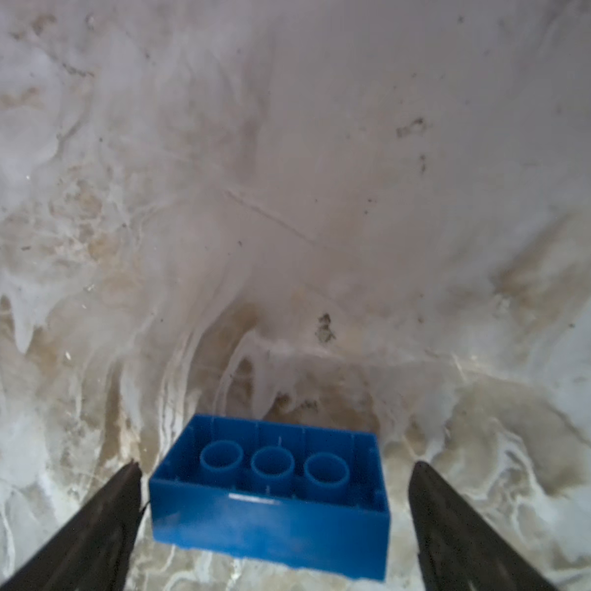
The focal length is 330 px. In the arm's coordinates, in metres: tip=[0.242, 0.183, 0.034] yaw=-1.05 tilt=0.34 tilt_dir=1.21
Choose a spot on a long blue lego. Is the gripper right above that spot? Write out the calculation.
Long blue lego: pixel (271, 504)
Going straight down, the gripper lands at: (272, 482)
Gap right in the image ≈ 0.002 m
Gap up in the image ≈ 0.002 m
Image right, in the arm's axes = (cos(yaw), sin(yaw)) = (cos(-1.05), sin(-1.05)) = (0.498, -0.867)
Image up, in the arm's axes = (-sin(yaw), cos(yaw)) = (0.867, 0.498)
Move = gap right · image right + gap up · image up = 0.002 · (0.498, -0.867) + 0.002 · (0.867, 0.498) = (0.003, -0.001) m
Target = tip + move = (0.242, 0.183) + (0.003, -0.001) = (0.245, 0.182) m
Length of the move = √(0.003² + (-0.001)²) = 0.003 m
Lined up (within 0.02 m)? 0.003 < 0.02, so yes
